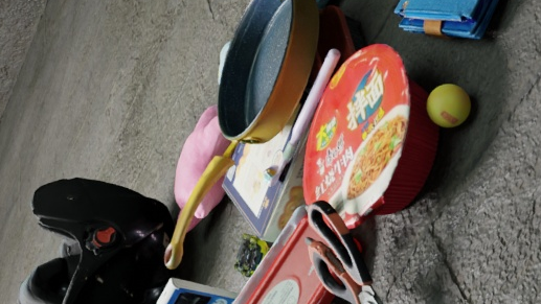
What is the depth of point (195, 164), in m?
1.334
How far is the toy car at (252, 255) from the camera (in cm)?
118.9
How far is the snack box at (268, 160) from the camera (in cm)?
118.3
